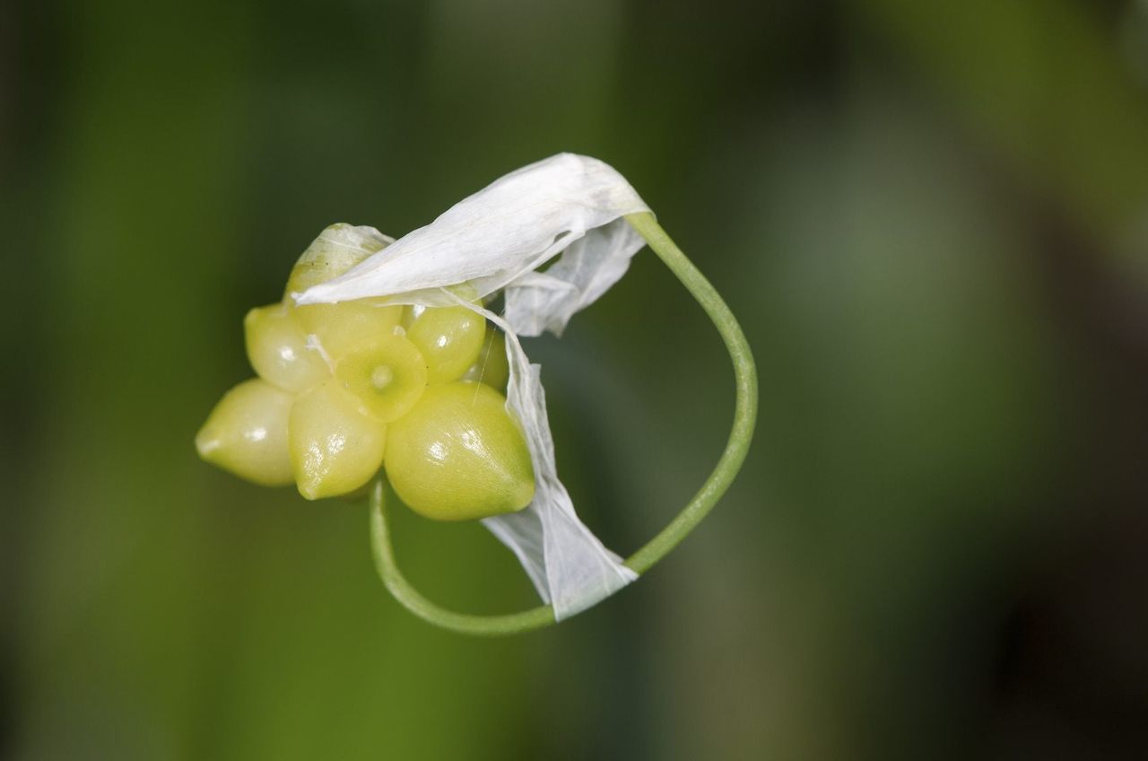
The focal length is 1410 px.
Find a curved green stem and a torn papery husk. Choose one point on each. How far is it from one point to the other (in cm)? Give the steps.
Curved green stem: at (671, 530), depth ≈ 5.2 cm
Torn papery husk: at (534, 308), depth ≈ 5.9 cm
Gap in the image plane ≈ 1.0 cm
Depth gap = 5.9 - 5.2 = 0.7 cm
Total distance = √(gap in the image plane² + depth gap²) = √(1.0² + 0.7²) = 1.2 cm
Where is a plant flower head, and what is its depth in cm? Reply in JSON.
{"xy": [441, 364], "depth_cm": 5.4}
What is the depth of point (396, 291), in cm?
5.2
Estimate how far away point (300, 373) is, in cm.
5.5
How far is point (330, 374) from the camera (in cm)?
5.5
